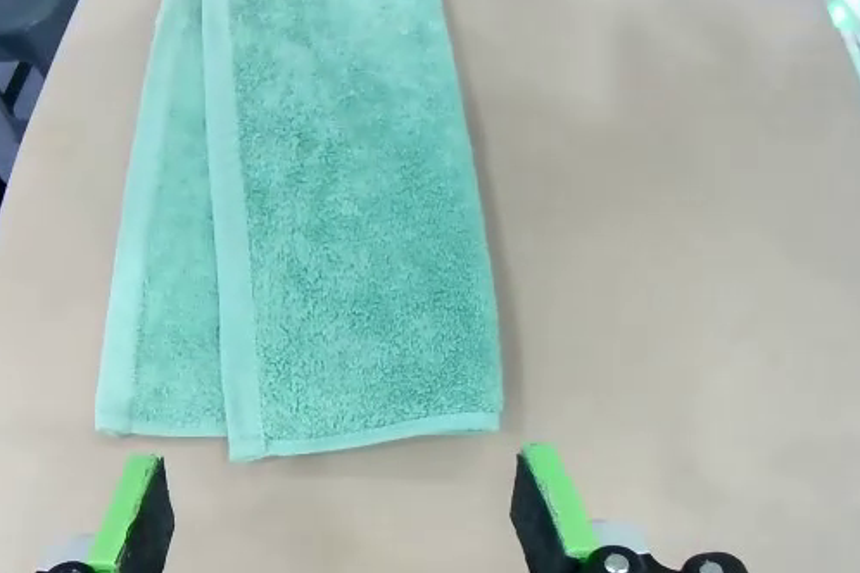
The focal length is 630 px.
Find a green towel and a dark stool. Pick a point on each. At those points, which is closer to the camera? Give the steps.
Green towel: pixel (303, 308), depth: about 31.1 cm
Dark stool: pixel (16, 16), depth: about 103.2 cm
Comparison: 31.1 < 103.2
Answer: green towel
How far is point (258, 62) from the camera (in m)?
0.365
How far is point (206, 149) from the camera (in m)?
0.348
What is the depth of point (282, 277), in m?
0.318
